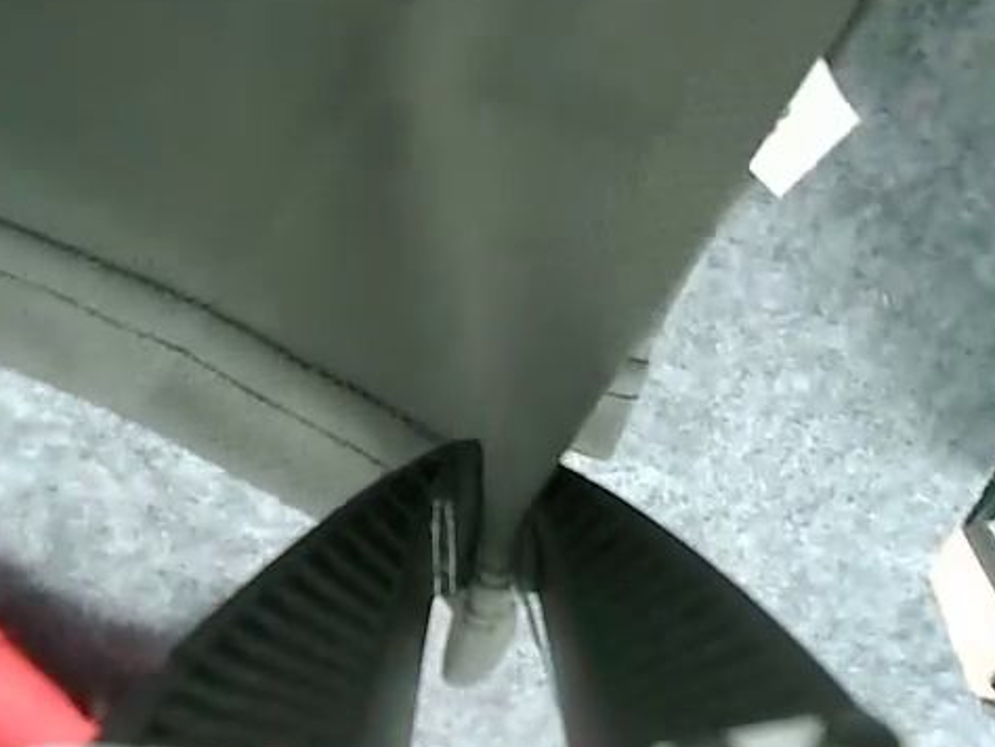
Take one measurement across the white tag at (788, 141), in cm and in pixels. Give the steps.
Real size ≈ 2.0 cm
Opposite edges: (755, 175), (839, 91)
Size in the image = √((839 − 755)² + (175 − 91)²) = 119 px
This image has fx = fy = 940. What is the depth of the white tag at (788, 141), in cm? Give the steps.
Distance = focal length × real size / size in the image = 940 × 2.0 / 119 = 15.8 cm
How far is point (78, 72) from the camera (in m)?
0.13
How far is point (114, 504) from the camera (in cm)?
17.0
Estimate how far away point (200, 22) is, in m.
0.13
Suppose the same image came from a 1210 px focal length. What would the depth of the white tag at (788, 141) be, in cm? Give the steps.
Distance = focal length × real size / size in the image = 1210 × 2.0 / 119 = 20.3 cm
